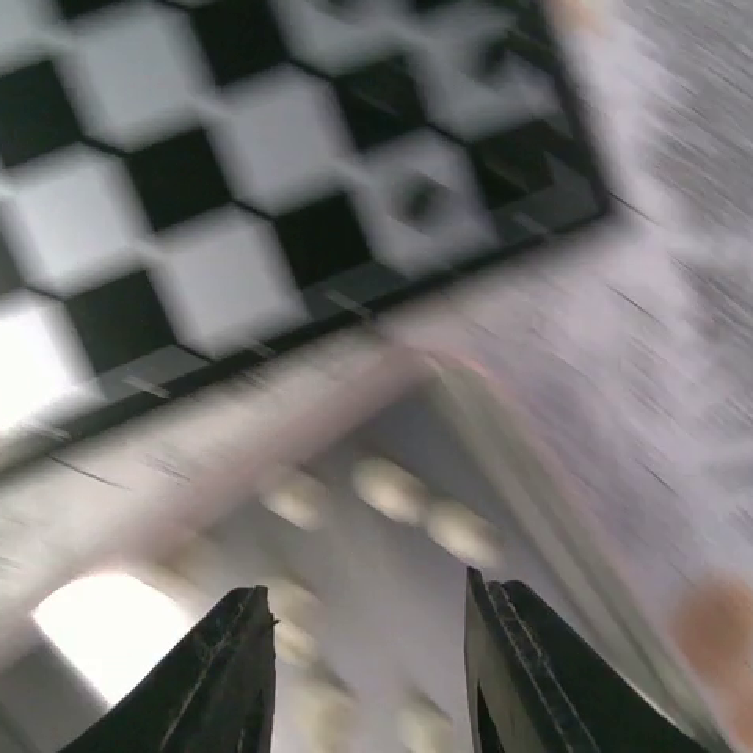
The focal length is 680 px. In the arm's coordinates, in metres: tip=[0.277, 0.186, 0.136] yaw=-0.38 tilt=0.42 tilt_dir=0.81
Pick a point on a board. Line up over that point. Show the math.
Board: at (63, 200)
Spot straight below the gripper: (323, 469)
Offset right in the picture ≈ -0.074 m
Offset up in the picture ≈ 0.082 m
Picture right, in the arm's axes = (cos(yaw), sin(yaw)) = (cos(-0.38), sin(-0.38)) = (0.929, -0.371)
Picture up, in the arm's axes = (-sin(yaw), cos(yaw)) = (0.371, 0.929)
Move = offset right * picture right + offset up * picture up = -0.074 * (0.929, -0.371) + 0.082 * (0.371, 0.929) = (-0.038, 0.104) m
Goal = tip + move = (0.277, 0.186) + (-0.038, 0.104) = (0.239, 0.290) m
Length of the move = sqrt((-0.038)^2 + 0.104^2) = 0.111 m
Lined up already (within 0.02 m)? 0.111 >= 0.02, so no
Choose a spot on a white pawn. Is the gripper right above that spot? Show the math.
White pawn: at (391, 490)
Spot straight below the gripper: (323, 469)
Offset right in the picture ≈ 0.022 m
Offset up in the picture ≈ -0.007 m
Picture right, in the arm's axes = (cos(yaw), sin(yaw)) = (cos(-0.38), sin(-0.38)) = (0.929, -0.371)
Picture up, in the arm's axes = (-sin(yaw), cos(yaw)) = (0.371, 0.929)
Move = offset right * picture right + offset up * picture up = 0.022 * (0.929, -0.371) + (-0.007) * (0.371, 0.929) = (0.018, -0.015) m
Goal = tip + move = (0.277, 0.186) + (0.018, -0.015) = (0.295, 0.171) m
Length of the move = sqrt(0.018^2 + (-0.015)^2) = 0.023 m
Lined up (within 0.02 m)? 0.023 >= 0.02, so no
